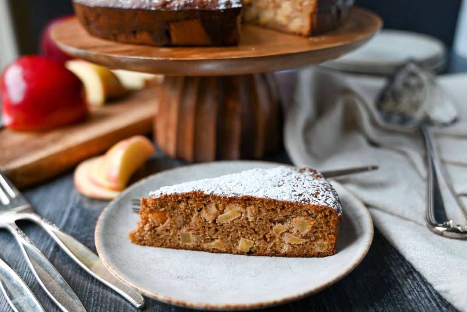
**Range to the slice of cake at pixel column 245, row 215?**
The depth is 40.7 centimeters.

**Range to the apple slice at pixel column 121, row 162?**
The depth is 48.2 centimeters.

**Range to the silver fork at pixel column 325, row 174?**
The depth is 47.1 centimeters.

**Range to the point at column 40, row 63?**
The depth is 54.7 centimeters.

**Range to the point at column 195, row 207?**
The depth is 40.9 centimeters.

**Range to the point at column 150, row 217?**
The depth is 41.3 centimeters.

